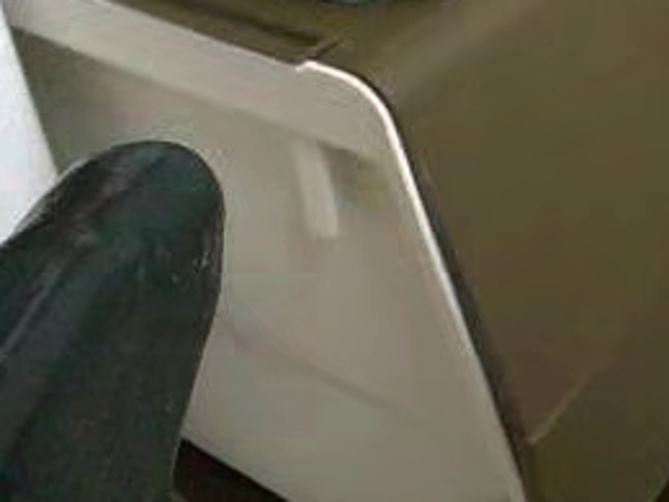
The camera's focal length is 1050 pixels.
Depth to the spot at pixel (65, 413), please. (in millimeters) 71 millimeters
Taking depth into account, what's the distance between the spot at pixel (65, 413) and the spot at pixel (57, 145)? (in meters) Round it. 0.30 meters
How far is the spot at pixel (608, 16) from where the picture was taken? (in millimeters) 300 millimeters
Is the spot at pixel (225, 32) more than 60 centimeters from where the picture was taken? no
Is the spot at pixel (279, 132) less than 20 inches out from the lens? yes
